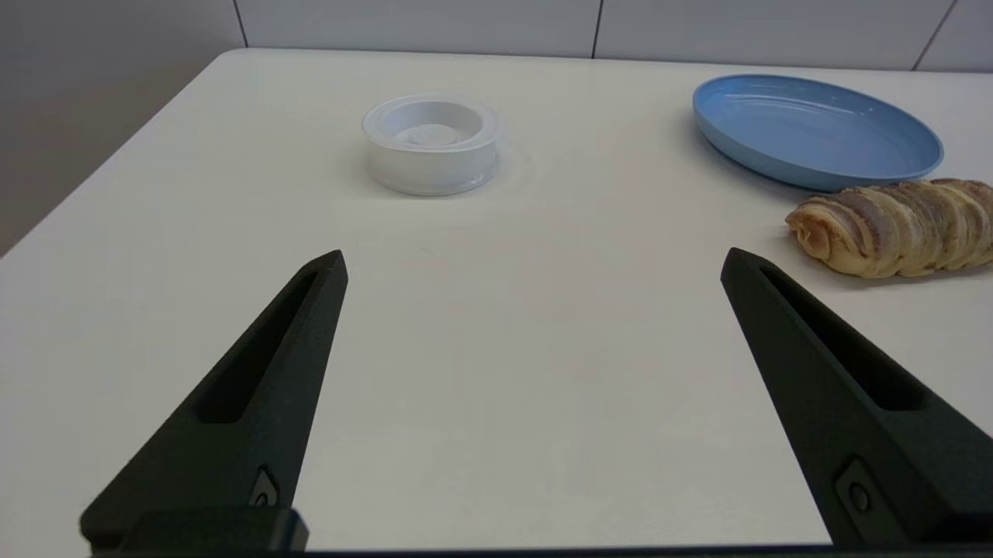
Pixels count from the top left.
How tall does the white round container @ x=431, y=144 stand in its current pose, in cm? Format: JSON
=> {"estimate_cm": 3.5}
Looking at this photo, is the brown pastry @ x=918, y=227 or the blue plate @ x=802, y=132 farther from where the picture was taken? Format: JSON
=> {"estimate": "blue plate"}
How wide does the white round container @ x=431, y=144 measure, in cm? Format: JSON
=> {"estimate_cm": 8.9}
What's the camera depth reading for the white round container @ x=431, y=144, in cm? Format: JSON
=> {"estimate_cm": 39.1}
